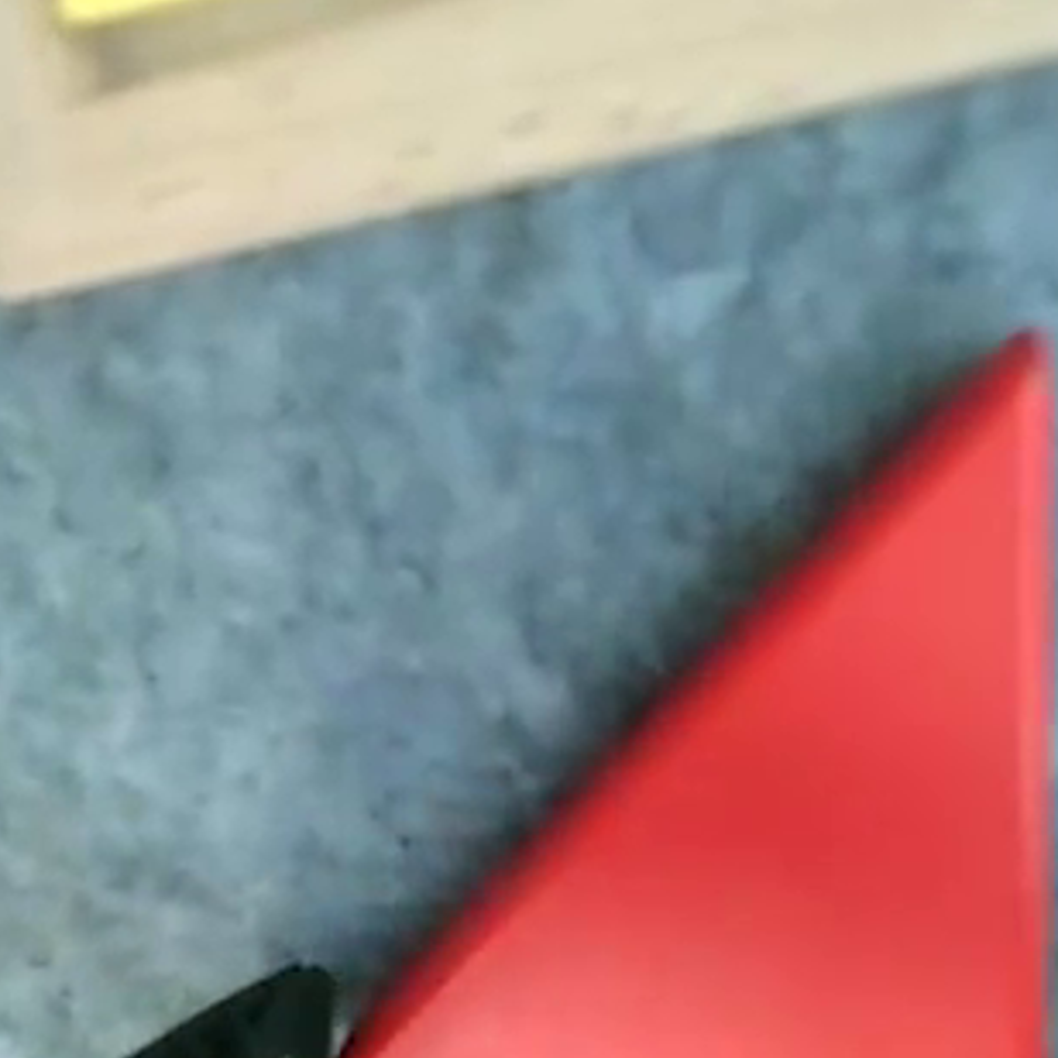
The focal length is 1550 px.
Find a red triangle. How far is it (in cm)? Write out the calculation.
Pixel: (719, 1049)
Edge pixels: (443, 935), (1044, 943)
Apparent span = √((1044 − 443)² + (943 − 935)²) = 601 px
Physical span ≈ 3.7 cm
Distance = focal length × physical span / apparent span = 1550 × 3.7 / 601 = 9.5 cm
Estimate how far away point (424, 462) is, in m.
0.093
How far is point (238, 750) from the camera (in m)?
0.105
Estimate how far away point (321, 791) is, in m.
0.105
